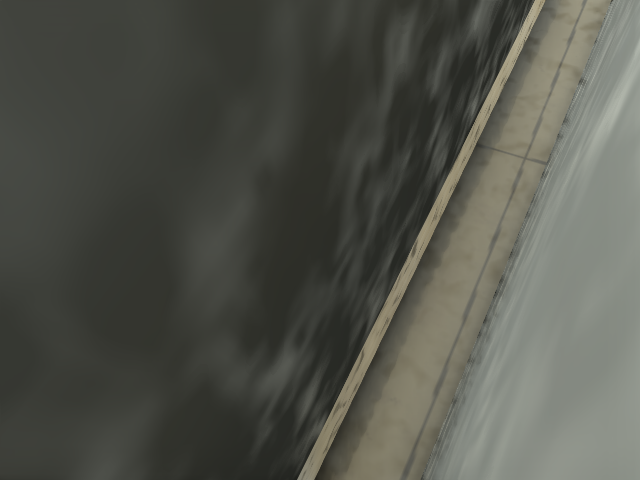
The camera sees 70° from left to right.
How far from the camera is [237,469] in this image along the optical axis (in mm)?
255

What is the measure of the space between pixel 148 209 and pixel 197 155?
2.0cm

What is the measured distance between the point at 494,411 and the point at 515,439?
0.184ft

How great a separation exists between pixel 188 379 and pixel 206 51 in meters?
0.112

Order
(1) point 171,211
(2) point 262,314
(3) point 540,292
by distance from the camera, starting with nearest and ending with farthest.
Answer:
(1) point 171,211 → (3) point 540,292 → (2) point 262,314

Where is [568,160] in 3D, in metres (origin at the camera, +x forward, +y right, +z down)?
(0.292, 0.158, -0.050)

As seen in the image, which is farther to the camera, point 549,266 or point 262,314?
point 262,314

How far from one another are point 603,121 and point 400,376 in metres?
0.407

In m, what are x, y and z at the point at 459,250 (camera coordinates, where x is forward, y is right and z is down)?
(0.608, 0.184, 0.014)

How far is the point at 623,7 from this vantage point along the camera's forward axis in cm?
37.9

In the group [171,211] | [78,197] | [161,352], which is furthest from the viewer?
[161,352]

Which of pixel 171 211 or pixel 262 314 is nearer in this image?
pixel 171 211

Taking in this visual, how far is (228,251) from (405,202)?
10.06 inches

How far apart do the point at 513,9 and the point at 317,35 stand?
1.538 feet

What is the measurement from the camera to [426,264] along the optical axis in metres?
0.605

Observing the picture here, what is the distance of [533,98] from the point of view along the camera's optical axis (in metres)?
0.712

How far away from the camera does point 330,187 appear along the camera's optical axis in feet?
0.728

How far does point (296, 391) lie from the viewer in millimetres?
304

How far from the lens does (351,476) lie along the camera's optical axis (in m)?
0.499

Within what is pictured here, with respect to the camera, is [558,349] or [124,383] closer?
[558,349]

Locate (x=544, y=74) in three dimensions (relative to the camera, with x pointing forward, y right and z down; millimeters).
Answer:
(732, 357, -263)

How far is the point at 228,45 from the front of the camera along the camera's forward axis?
120 mm

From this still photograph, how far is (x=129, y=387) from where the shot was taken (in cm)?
13.7
